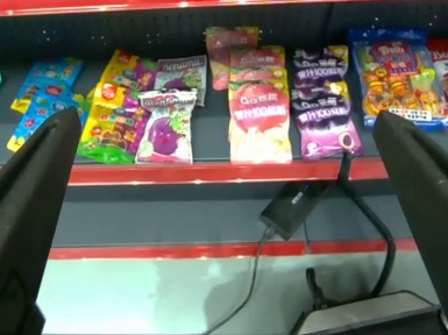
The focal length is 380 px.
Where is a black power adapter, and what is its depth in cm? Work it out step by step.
Location: (288, 209)
Edge pixels: (280, 190), (308, 213)
Span in pixels = sqrt((308 - 280)^2 + (213 - 190)^2) = 36 px
True span ≈ 9.5 cm
Depth = focal length * true span / span in pixels = 380 * 9.5 / 36 = 100.3 cm
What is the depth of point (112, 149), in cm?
71.2
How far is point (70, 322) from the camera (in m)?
1.042
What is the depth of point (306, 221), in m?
1.049
